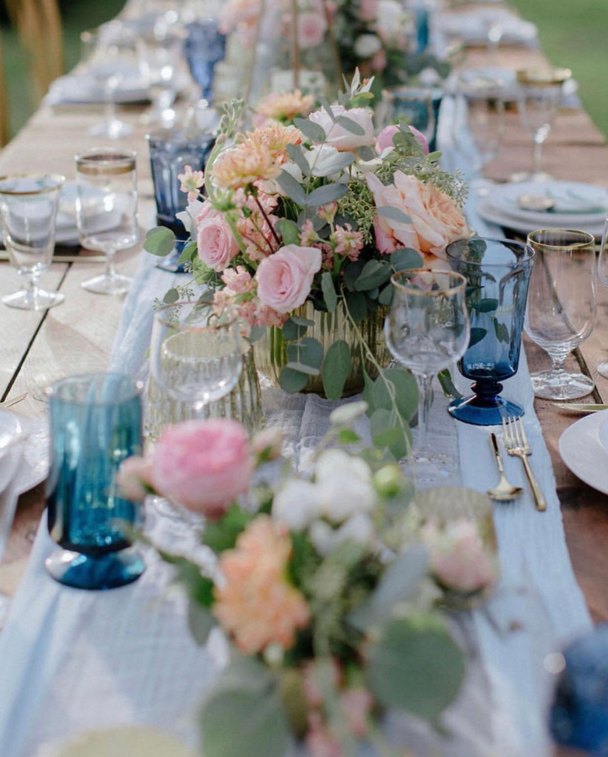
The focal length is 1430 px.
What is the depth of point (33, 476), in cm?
123.2
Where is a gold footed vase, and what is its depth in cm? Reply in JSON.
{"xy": [328, 337], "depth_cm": 132.4}
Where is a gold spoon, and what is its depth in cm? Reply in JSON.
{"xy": [502, 484], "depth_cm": 121.2}
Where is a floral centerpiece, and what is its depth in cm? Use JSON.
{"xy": [317, 238], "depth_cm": 125.0}
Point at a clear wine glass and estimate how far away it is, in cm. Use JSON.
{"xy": [427, 335], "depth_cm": 116.5}
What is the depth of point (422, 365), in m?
1.186
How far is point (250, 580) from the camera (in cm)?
90.1
